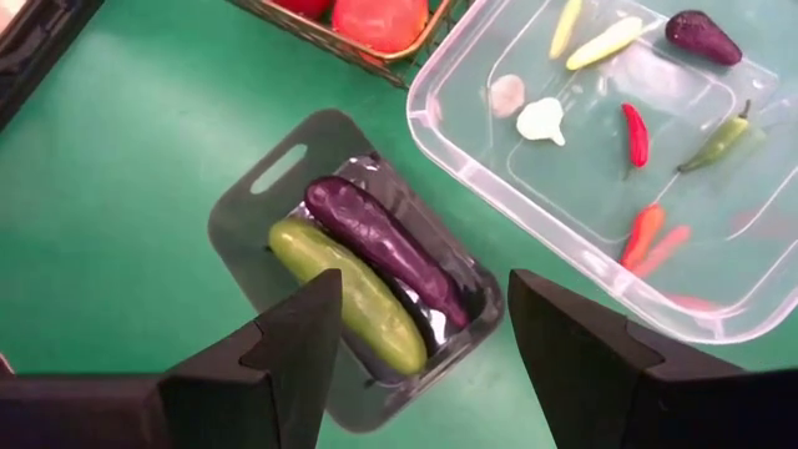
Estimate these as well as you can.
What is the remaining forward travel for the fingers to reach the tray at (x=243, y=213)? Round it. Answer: 21 centimeters.
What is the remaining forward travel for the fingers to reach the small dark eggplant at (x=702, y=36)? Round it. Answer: 24 centimeters.
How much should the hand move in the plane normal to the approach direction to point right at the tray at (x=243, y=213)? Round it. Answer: 13 centimeters left, 5 centimeters down.
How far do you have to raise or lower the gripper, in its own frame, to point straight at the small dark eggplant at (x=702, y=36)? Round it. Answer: 8 centimeters up.
